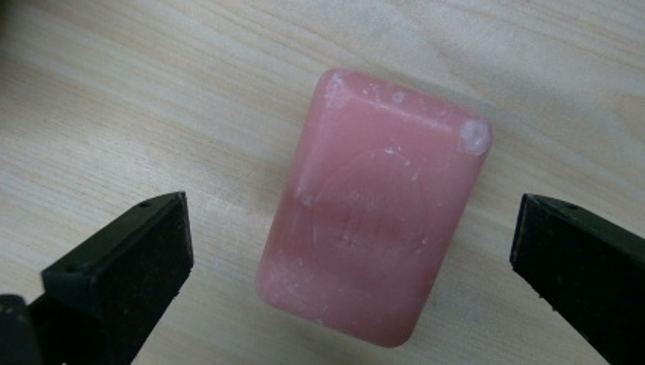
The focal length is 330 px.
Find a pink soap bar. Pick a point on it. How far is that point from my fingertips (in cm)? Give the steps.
Where the fingertips would meet: pixel (348, 201), depth ≈ 11.2 cm
Pink soap bar: pixel (393, 148), depth ≈ 9.1 cm
Forward = object depth - fingertip depth = 9.1 - 11.2 = -2.1 cm
Right of the fingertips ≈ 1.1 cm
Down from the fingertips ≈ -1.6 cm
Total distance = √(forward² + right² + down²) = √((-2.1)² + 1.1² + (-1.6)²) = 2.9 cm
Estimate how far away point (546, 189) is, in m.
0.117
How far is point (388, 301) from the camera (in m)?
0.098
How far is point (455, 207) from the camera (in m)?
0.093
